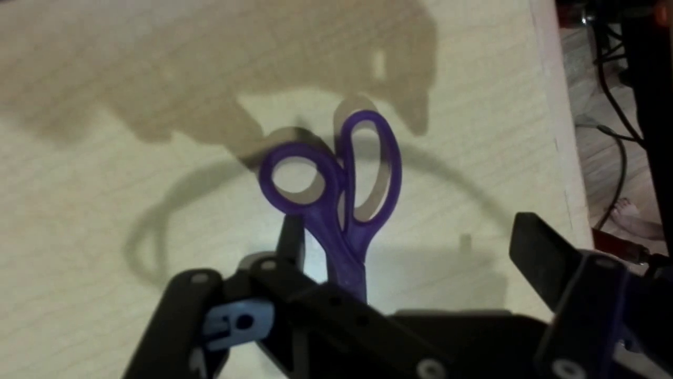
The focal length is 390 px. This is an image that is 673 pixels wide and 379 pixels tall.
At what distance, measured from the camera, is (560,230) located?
261 mm

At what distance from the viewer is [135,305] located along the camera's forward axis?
198 mm

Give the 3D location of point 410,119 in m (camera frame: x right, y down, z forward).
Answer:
(0.039, -0.039, 0.213)

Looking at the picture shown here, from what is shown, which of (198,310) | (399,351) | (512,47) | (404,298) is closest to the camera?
(399,351)

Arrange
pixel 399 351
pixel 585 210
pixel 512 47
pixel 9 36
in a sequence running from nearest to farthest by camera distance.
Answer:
pixel 399 351
pixel 9 36
pixel 512 47
pixel 585 210

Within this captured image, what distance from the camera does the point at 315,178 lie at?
20.6cm

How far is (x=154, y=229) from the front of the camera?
191 mm

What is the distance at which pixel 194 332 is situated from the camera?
0.09 m

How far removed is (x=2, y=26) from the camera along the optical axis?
15.6 cm

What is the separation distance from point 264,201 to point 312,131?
0.04 metres

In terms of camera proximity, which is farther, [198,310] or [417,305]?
[417,305]

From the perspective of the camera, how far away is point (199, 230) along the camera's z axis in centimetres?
19.7

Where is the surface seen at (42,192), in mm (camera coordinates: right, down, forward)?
(-134, 1, 174)

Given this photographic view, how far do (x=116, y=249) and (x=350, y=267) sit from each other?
0.396 feet

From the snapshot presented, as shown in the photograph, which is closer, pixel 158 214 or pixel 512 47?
pixel 158 214

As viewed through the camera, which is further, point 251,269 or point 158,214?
point 158,214

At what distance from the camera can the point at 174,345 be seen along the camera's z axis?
83 mm

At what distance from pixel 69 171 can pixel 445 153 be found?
0.19m

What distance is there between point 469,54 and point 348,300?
0.17 m

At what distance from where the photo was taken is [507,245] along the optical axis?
0.828 ft

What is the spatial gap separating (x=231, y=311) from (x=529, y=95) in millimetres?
207

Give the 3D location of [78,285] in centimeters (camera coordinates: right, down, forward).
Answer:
(-12.7, 4.6, 18.8)

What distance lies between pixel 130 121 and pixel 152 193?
1.39 inches
